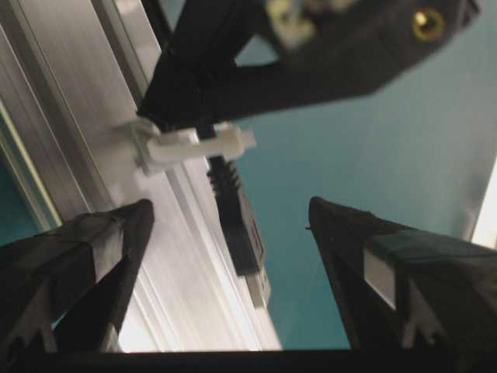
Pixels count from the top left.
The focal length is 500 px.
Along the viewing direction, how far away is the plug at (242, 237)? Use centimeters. 14.5
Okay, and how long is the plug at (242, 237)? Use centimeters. 3.7
